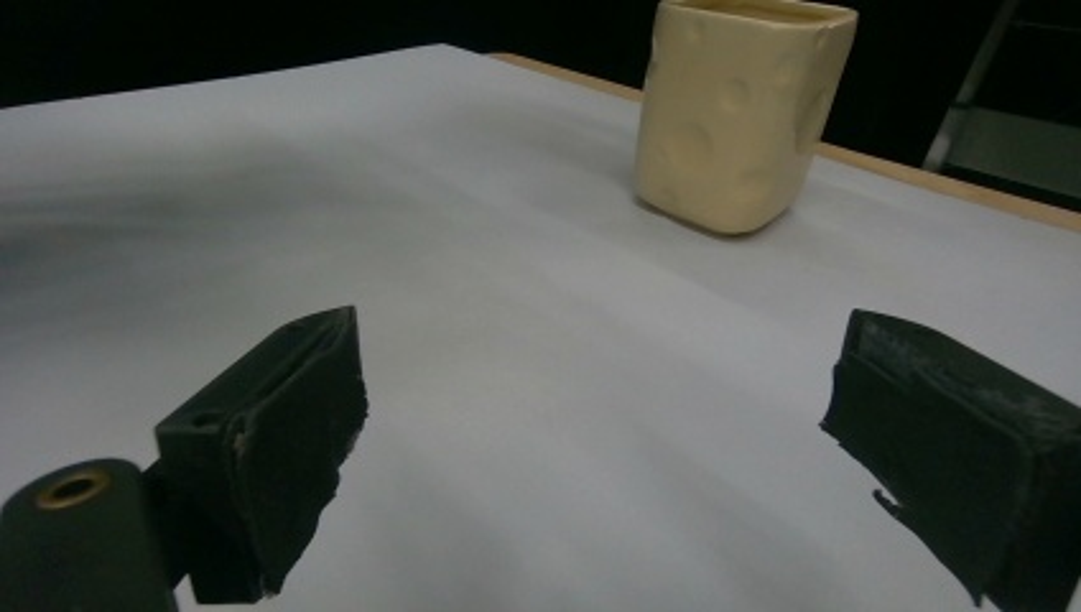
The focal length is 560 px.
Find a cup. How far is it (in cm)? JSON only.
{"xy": [748, 54], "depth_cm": 25.3}
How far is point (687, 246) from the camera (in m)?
0.30
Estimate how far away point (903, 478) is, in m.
0.07
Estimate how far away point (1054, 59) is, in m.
1.25
